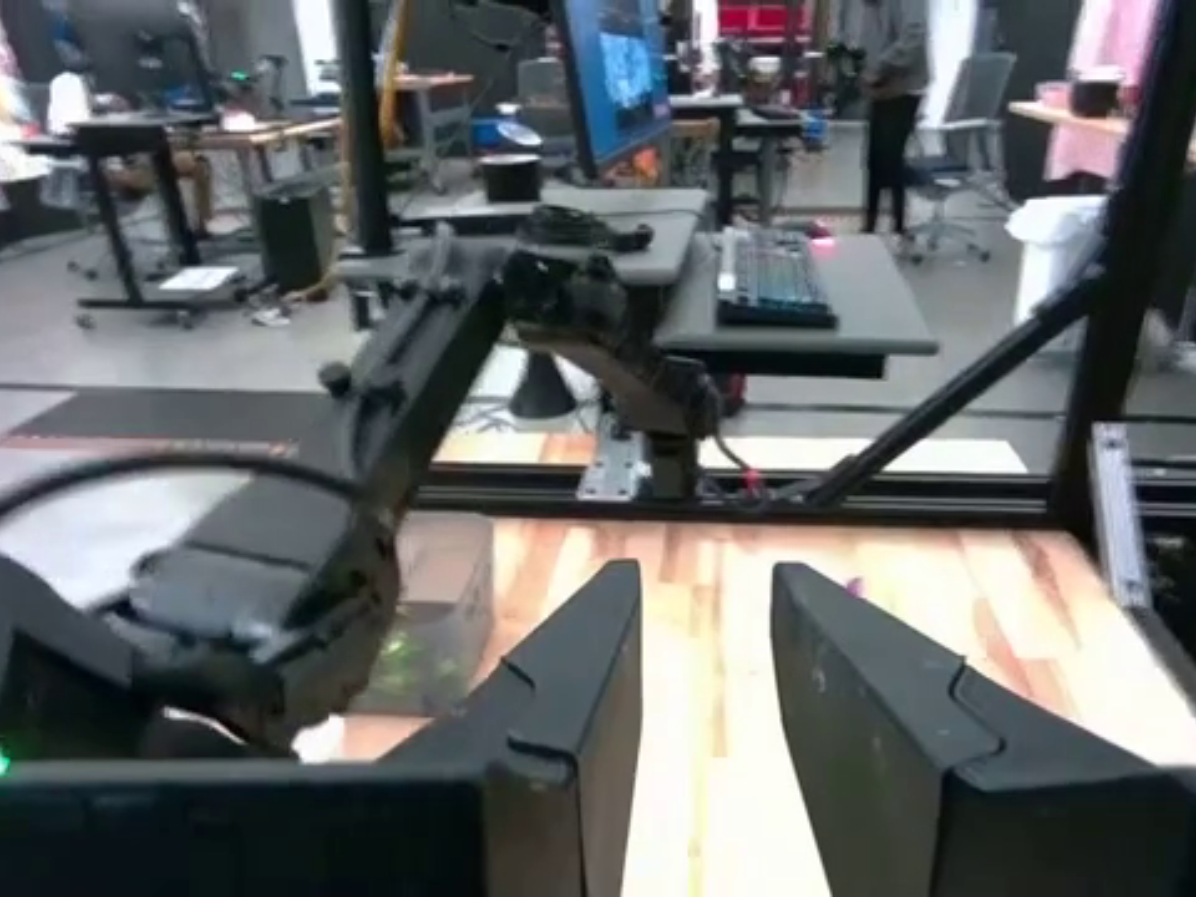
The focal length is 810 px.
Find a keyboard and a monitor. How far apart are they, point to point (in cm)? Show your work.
Keyboard: at (768, 295), depth ~ 104.9 cm
Monitor: at (614, 48), depth ~ 105.9 cm
Offset in the image plane ~ 38.5 cm
Depth offset = 105.9 - 104.9 = 1.0 cm
Distance = sqrt(offset in the image plane**2 + depth offset**2) = sqrt(38.5**2 + 1.0**2) = 38.5 cm
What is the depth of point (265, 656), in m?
0.24
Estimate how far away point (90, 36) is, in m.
3.55
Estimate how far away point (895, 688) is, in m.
0.07
